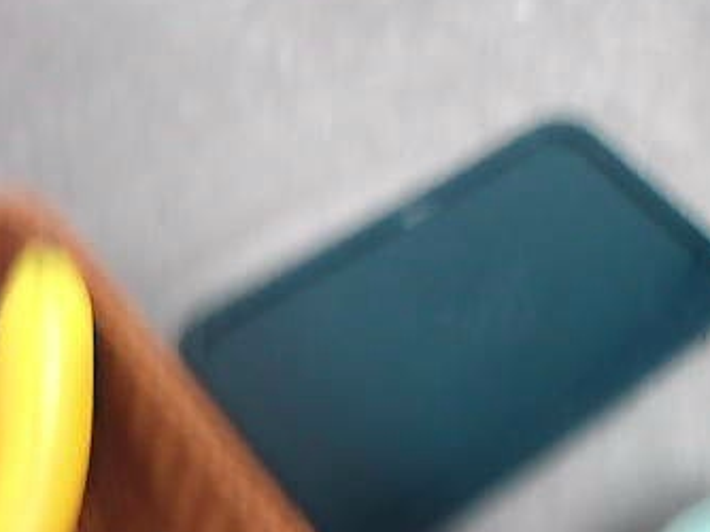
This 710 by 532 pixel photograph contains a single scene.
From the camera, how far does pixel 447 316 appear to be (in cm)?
48.3

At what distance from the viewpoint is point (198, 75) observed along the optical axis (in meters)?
0.584

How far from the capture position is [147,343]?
412mm

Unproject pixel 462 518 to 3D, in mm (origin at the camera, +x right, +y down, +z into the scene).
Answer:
(48, 113, 424)

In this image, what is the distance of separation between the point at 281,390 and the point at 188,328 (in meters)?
0.058

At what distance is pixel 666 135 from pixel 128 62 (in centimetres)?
31.6

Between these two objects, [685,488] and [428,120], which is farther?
[428,120]

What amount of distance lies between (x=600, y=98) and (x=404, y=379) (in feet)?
0.737

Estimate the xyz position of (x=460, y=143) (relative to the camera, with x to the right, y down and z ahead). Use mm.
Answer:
(60, -70, 552)

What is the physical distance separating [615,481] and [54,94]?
377 mm

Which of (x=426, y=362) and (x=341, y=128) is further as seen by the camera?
(x=341, y=128)

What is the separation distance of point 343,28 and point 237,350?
0.233 metres

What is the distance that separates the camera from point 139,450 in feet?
1.388

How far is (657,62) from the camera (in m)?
0.587

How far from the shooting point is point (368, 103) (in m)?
0.570

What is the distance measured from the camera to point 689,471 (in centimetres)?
43.6

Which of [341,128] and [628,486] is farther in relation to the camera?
[341,128]

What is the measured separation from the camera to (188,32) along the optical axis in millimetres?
604

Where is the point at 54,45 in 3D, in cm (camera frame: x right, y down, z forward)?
(-17.4, -12.8, 59.7)

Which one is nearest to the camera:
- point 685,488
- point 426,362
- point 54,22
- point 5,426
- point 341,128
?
point 5,426

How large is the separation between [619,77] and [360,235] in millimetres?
197

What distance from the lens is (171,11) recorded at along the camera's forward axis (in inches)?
24.14

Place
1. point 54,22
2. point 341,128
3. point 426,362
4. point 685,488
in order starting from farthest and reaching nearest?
1. point 54,22
2. point 341,128
3. point 426,362
4. point 685,488
